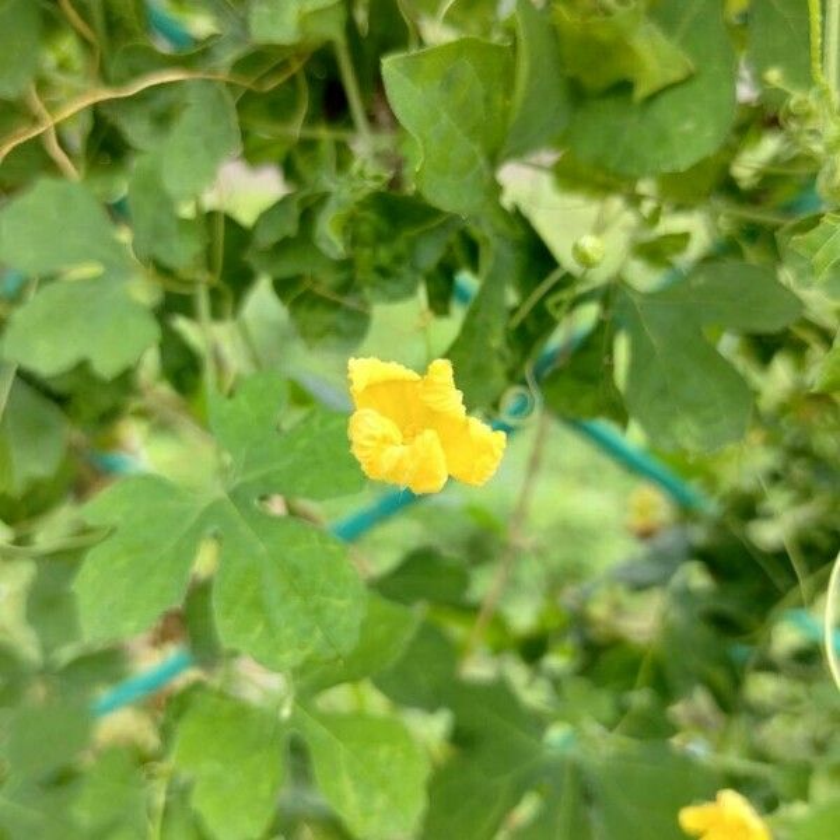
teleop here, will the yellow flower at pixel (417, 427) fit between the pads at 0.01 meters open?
no
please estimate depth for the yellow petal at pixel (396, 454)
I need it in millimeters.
312 millimeters
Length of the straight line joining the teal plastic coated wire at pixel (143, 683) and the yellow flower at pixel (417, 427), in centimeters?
23.4 centimeters
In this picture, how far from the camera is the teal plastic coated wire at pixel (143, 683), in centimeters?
52.8 centimeters
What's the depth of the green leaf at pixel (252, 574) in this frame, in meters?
0.359 meters
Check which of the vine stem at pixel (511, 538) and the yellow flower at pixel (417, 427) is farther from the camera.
the vine stem
